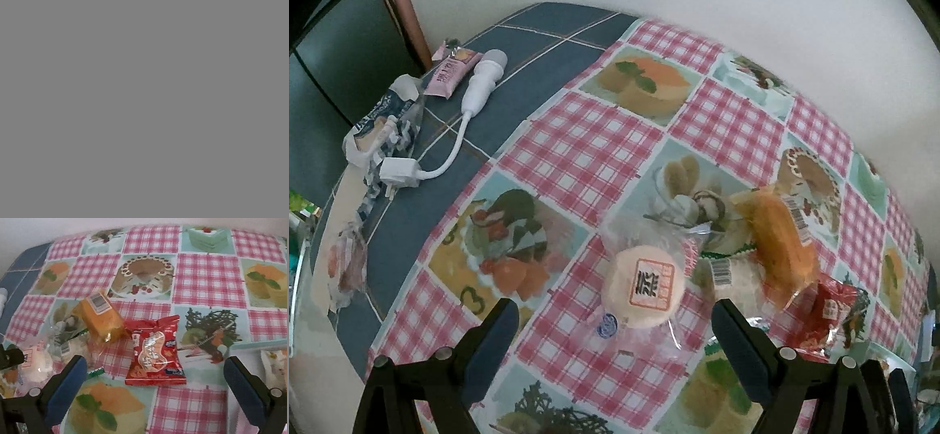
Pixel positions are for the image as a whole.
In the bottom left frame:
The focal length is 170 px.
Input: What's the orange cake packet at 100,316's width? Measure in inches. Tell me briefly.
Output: Around 1.9in, I'd say.
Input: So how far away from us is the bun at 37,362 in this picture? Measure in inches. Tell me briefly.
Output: 7.3in from the camera.
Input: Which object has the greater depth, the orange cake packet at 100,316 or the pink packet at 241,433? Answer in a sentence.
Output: The orange cake packet is deeper.
